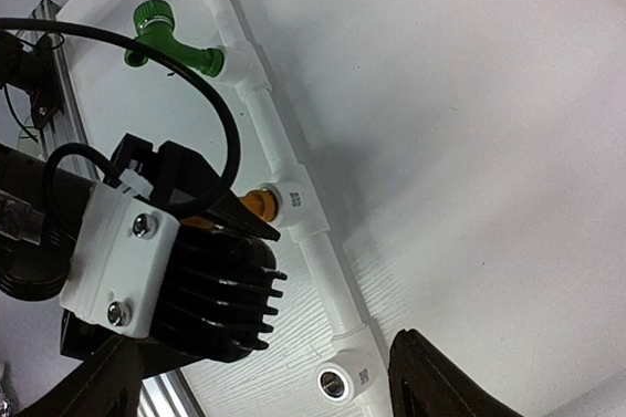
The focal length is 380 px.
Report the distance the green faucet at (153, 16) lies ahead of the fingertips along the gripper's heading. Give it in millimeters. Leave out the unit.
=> 278
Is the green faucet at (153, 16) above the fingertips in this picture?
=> yes
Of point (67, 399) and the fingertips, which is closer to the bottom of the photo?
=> point (67, 399)
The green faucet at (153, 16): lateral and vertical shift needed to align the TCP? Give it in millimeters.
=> left 101, up 64
